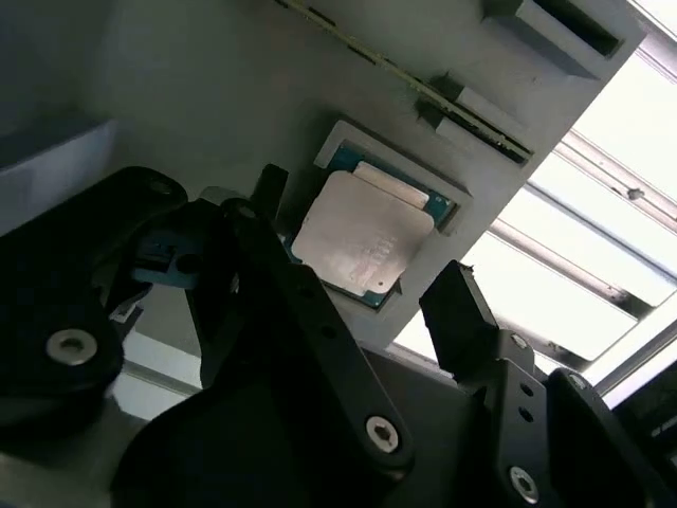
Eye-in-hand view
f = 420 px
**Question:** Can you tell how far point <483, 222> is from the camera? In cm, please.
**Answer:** Its depth is about 16.7 centimetres.

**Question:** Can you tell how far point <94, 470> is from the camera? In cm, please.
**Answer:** Its depth is about 5.2 centimetres.

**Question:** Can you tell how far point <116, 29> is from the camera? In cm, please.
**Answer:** Its depth is about 13.4 centimetres.

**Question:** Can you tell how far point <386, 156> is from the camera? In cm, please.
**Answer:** Its depth is about 14.2 centimetres.

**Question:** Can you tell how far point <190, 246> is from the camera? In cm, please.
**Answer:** Its depth is about 10.0 centimetres.

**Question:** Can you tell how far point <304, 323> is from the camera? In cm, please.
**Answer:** Its depth is about 7.7 centimetres.

